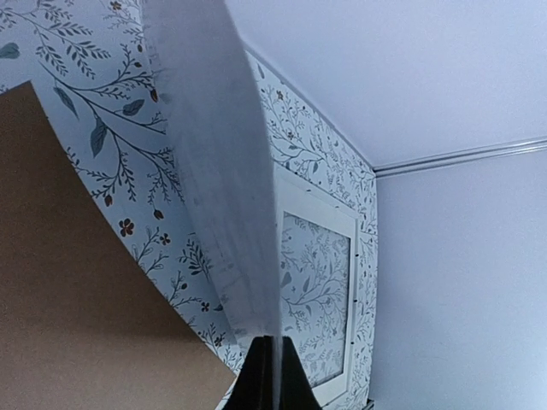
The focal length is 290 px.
d_depth(the point at (149, 123), the point at (60, 225)): 0.084 m
the point at (475, 179) vs the point at (138, 324) closest: the point at (138, 324)
farther from camera (the point at (237, 14) vs the point at (452, 141)): the point at (452, 141)
depth at the point at (289, 55): 0.472 m
the point at (138, 324)–the point at (149, 123) distance: 0.207 m
